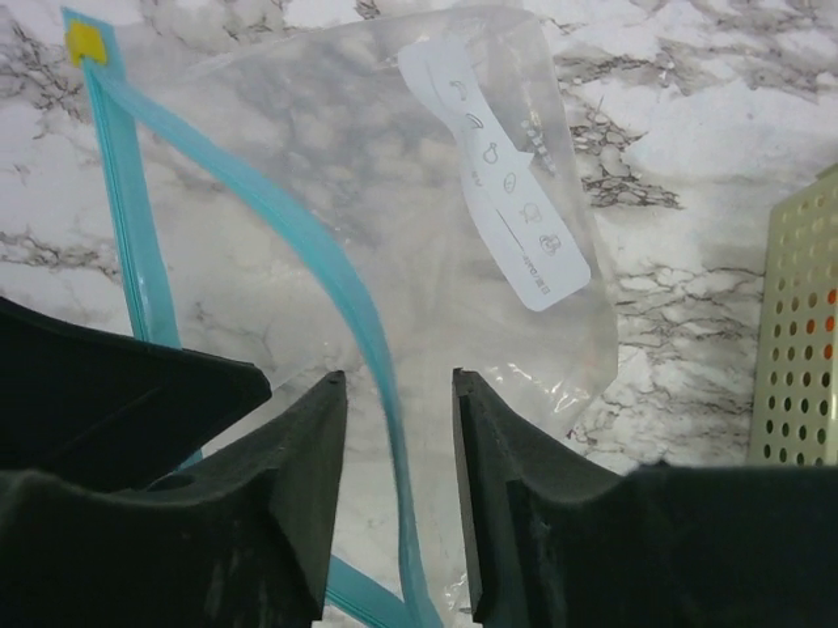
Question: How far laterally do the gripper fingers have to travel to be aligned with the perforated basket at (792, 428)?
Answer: It comes to 21.6 centimetres right.

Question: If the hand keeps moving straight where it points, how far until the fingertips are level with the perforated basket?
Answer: Approx. 5.5 centimetres.

